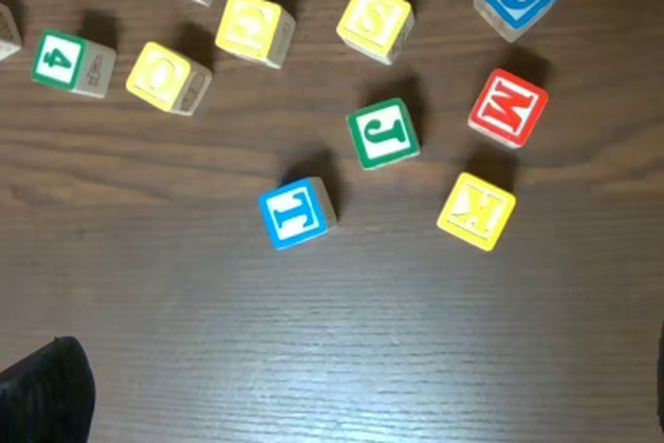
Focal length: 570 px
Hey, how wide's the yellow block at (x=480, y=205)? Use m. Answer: around 0.031 meters
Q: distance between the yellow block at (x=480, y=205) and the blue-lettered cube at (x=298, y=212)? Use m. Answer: around 0.093 meters
